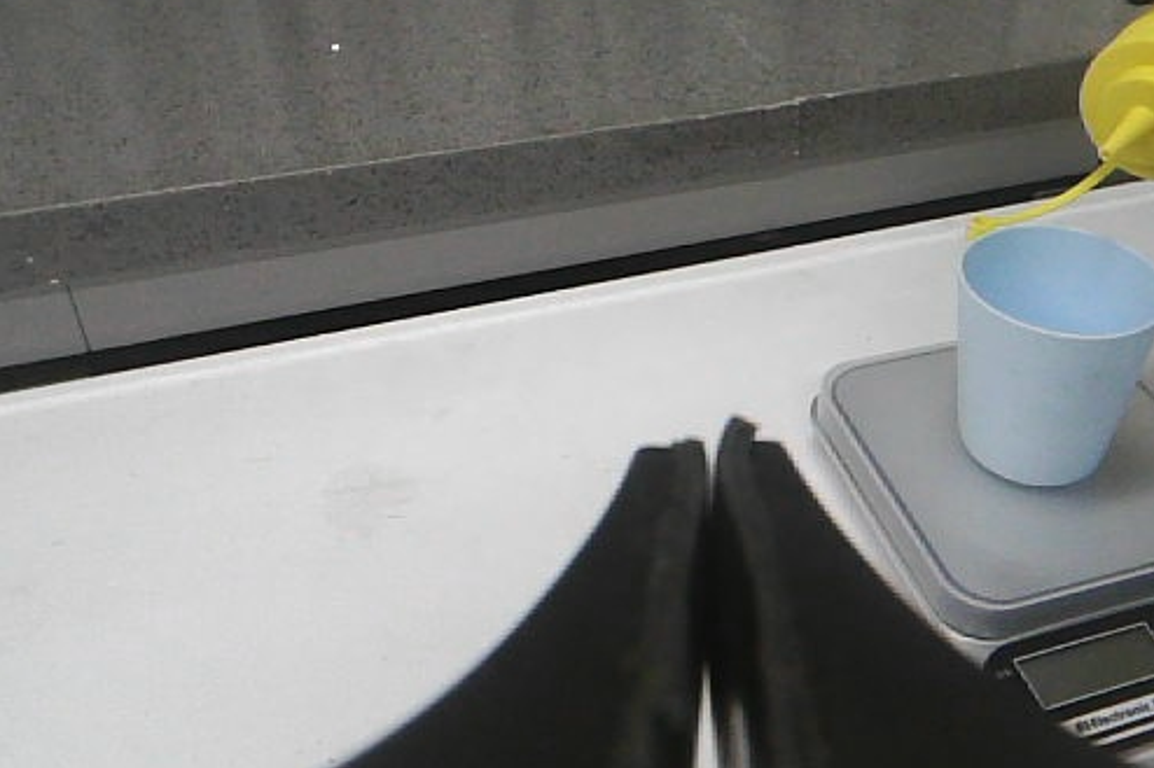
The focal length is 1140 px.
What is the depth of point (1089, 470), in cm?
45.6
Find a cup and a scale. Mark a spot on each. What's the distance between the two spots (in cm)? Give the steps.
Cup: pixel (1061, 304), depth ≈ 46.3 cm
Scale: pixel (1134, 598), depth ≈ 42.3 cm
Offset across the image ≈ 10.7 cm
Depth offset = 46.3 - 42.3 = 4.0 cm
Total distance = sqrt(offset across the image^2 + depth offset^2) = sqrt(10.7^2 + 4.0^2) = 11.4 cm
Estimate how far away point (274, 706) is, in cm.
41.2
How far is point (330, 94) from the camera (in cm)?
62.8
